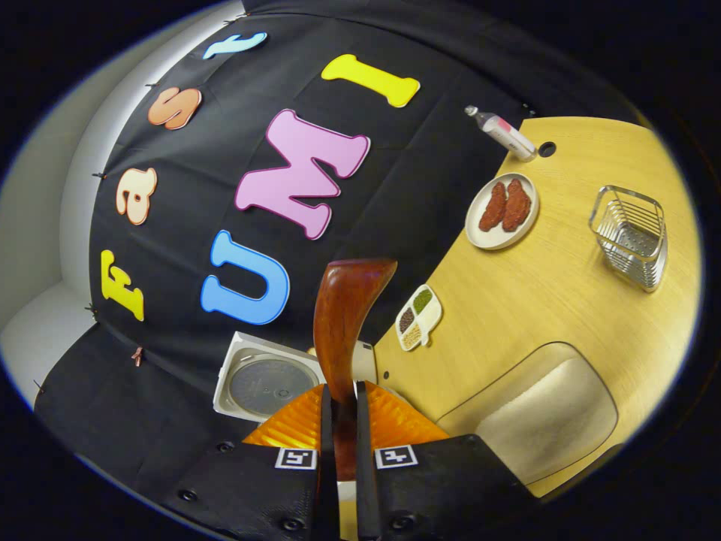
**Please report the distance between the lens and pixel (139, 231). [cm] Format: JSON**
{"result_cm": 63.2}

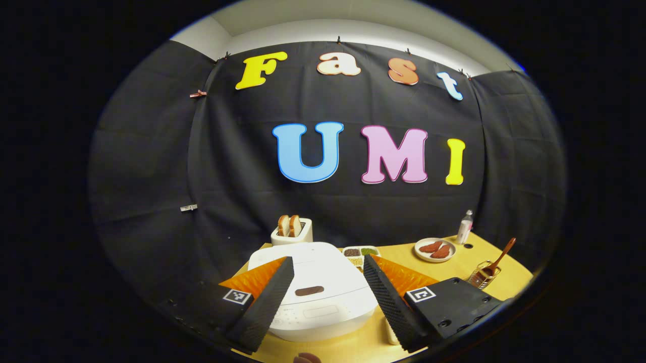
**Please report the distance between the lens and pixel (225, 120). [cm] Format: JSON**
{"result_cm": 67.7}

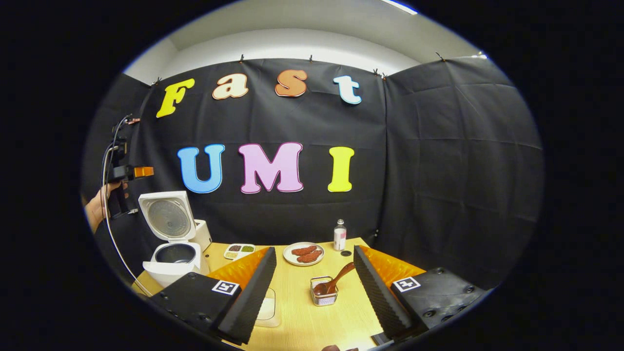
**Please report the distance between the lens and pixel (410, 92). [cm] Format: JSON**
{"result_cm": 78.2}

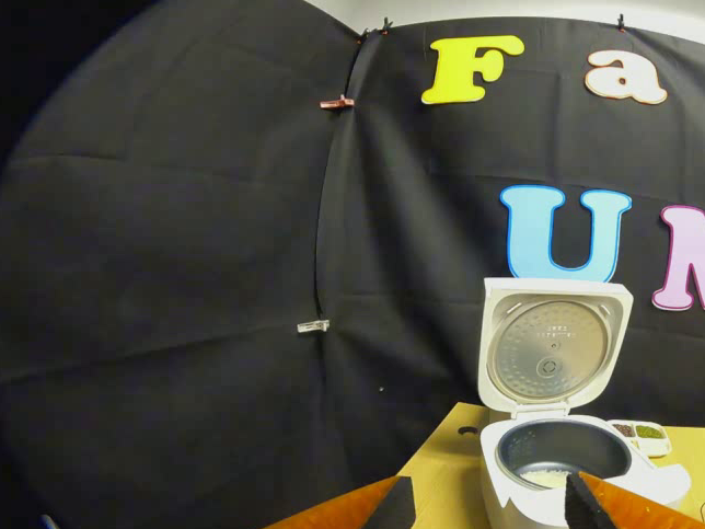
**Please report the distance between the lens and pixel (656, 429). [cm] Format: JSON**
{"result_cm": 49.0}

